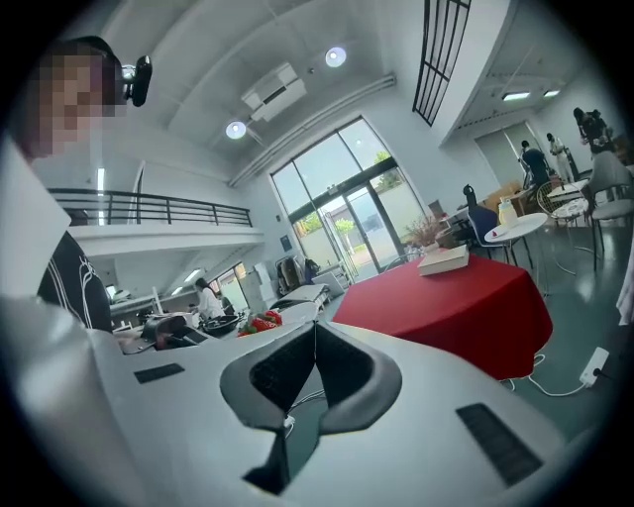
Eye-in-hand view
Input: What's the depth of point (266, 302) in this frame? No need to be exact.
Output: 14ft.
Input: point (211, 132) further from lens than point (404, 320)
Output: Yes.
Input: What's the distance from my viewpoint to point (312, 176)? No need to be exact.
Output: 14ft.
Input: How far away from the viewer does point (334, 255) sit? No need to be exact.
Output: 14ft.
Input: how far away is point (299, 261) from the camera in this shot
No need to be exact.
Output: 13ft.
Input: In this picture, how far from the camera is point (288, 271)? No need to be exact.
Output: 13ft.
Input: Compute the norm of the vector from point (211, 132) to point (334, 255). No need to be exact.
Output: 17ft.
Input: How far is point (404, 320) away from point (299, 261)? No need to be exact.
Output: 12ft.
